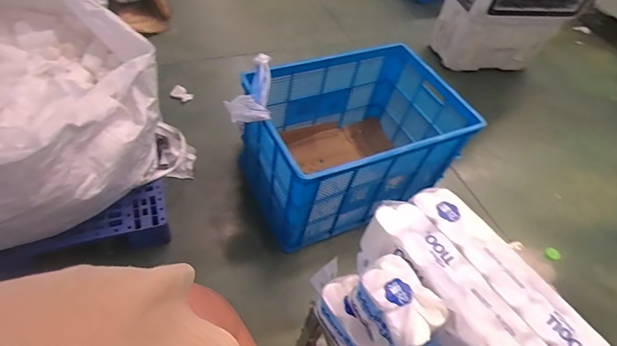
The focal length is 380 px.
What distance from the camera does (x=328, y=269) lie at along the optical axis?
0.916 m

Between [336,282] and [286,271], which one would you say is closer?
[336,282]

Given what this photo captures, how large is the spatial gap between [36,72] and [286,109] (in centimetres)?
94.0

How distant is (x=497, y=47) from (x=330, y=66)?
139.4 centimetres

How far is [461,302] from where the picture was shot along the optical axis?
74.4 centimetres

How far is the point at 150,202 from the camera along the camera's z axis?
54.74 inches

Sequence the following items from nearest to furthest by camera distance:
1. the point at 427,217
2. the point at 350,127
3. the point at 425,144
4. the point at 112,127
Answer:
the point at 427,217 < the point at 112,127 < the point at 425,144 < the point at 350,127

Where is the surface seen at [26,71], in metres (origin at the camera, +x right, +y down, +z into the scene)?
(-0.924, -0.332, 1.184)

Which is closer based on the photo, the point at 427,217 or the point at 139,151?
the point at 427,217

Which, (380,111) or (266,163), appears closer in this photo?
(266,163)

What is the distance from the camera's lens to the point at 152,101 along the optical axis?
4.465ft

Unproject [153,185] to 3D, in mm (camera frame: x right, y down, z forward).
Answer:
(-596, 47, 1426)

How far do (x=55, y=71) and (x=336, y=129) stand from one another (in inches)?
49.28

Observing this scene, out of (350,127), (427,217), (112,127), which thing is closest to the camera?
(427,217)

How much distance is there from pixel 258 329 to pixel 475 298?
2.630 feet

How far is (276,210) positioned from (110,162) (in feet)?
2.001

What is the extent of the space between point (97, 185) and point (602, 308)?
191.9 centimetres

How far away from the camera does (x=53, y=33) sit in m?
1.396

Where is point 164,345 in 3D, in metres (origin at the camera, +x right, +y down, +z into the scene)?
(-0.068, 0.082, 0.178)

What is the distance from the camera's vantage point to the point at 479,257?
819 mm

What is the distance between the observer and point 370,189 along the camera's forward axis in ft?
4.842

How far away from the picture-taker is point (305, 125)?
6.082 ft

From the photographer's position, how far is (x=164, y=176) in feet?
4.973
